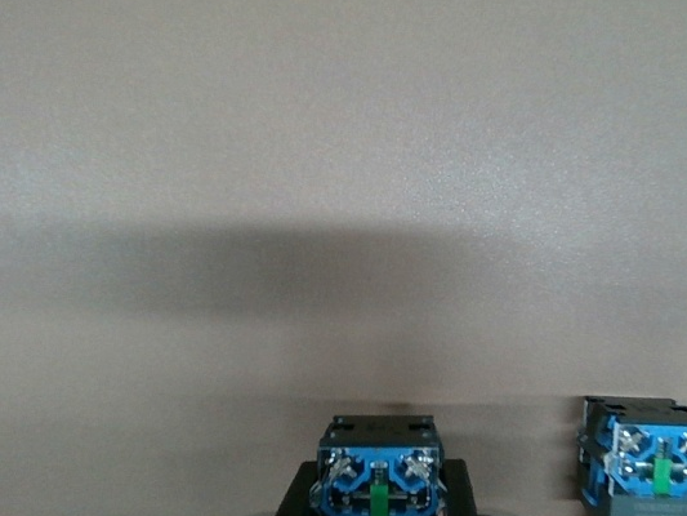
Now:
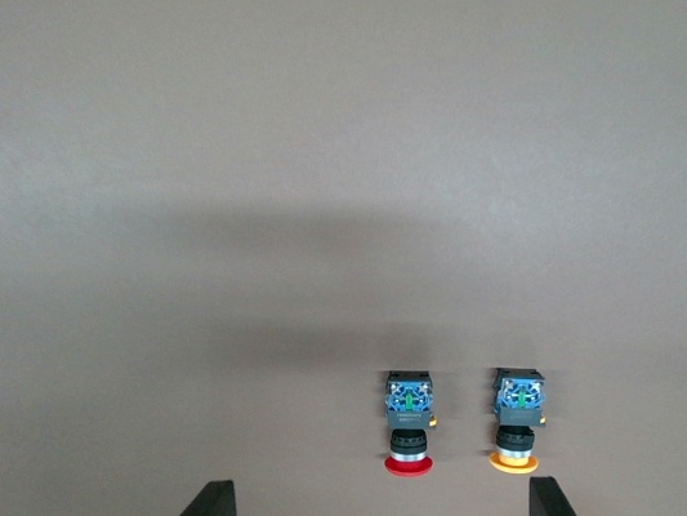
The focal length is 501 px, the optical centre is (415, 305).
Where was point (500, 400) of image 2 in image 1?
[609, 477]
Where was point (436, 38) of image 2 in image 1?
out of view
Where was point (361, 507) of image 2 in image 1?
out of view
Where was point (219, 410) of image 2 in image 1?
out of view
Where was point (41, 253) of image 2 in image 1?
out of view
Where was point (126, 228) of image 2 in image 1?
out of view
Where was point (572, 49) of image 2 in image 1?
out of view
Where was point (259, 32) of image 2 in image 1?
out of view
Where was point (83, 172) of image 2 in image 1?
out of view
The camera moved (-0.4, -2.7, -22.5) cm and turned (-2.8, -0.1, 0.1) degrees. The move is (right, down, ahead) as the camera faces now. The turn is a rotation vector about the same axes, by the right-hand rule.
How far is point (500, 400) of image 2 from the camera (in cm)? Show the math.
In image 1: (609, 477)
Lens distortion: small
Without the rotation = (609, 477) rotated by (2.8, 0.1, -0.1) degrees = (607, 450)
Disparity in x = 607 - 500 = 107 px
Pixels from centre = 607 - 415 = 192 px
Depth = (focal length * move right - pixels from centre * move ahead) / disparity = (501 * (-0.4) - 192 * (-22.5)) / 107 = (-200.4 - (-4320)) / 107 = 4119.6 / 107 = 38.5 cm
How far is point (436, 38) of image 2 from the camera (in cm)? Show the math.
In image 1: out of view, so can't triangulate
Depth ≈ 35.6 cm
